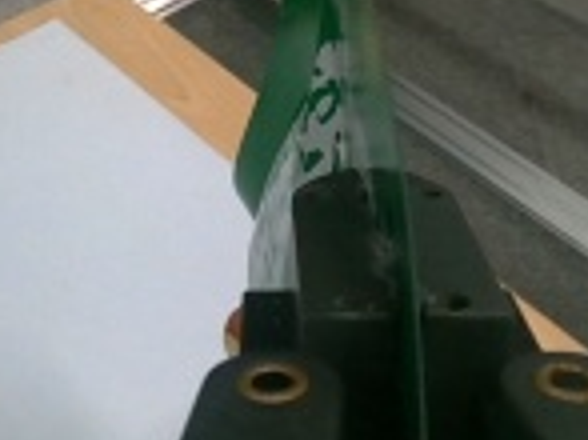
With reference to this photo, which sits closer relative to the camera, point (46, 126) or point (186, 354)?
point (186, 354)

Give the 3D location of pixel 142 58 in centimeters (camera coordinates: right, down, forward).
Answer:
(-10.2, -10.9, 57.8)

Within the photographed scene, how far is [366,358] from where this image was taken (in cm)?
8.2

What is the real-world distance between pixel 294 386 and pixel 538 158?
1413 mm

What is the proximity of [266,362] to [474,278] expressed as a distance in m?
0.024

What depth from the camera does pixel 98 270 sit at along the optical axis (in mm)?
460

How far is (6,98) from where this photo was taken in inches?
20.99

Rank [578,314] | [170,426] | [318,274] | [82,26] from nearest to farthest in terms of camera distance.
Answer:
[318,274]
[170,426]
[82,26]
[578,314]

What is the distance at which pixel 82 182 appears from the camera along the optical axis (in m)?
0.495

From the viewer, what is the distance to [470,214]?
1350 mm

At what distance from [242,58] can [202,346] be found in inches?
46.88

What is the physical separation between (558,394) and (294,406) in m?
0.021

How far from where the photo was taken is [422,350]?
0.079 meters

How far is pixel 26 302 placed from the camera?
1.461 feet

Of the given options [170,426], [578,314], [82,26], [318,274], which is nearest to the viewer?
[318,274]

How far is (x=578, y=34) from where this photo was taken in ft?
5.312

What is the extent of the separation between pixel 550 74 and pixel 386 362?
1559 millimetres

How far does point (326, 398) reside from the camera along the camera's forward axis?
0.070 m

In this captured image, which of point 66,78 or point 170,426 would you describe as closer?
point 170,426

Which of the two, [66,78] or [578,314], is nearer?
[66,78]

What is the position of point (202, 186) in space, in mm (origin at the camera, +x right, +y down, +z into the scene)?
(-53, -20, 499)

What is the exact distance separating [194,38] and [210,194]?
1.138 m

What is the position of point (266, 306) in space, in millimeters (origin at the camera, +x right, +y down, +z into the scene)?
(-3, 9, 95)
